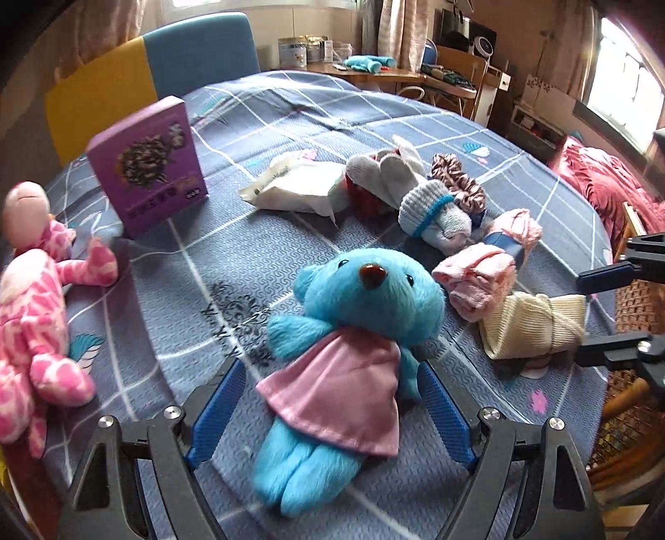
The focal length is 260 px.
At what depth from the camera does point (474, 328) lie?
15.9 cm

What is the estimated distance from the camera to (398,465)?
4.31 inches

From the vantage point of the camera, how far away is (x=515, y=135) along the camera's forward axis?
155.1 cm

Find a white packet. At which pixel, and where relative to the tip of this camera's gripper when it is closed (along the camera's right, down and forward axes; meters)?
(295,187), offset (-0.031, -0.128, 0.088)

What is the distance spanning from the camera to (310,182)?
22.0 centimetres

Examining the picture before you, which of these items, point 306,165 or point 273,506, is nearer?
point 273,506

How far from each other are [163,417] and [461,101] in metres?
2.153

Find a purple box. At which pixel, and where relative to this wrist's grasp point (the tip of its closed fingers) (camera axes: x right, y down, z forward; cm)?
(146, 166), offset (-17.1, -14.9, 4.0)

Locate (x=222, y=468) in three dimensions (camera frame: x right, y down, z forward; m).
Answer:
(-0.057, 0.094, 0.102)

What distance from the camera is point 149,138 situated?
0.154m

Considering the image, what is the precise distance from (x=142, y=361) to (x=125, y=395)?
0.097 feet

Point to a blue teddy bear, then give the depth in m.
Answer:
[358,332], 0.116 m

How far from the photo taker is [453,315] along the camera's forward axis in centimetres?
16.6

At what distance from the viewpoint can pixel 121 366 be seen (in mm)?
135

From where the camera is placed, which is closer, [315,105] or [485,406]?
[485,406]

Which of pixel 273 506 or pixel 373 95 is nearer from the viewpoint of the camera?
pixel 273 506

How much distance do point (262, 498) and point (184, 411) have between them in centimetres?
5.9

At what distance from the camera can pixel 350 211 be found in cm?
23.3

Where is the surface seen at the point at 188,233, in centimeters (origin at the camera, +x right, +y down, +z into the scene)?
(-13.7, -5.5, 21.7)

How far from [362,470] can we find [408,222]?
0.171 m
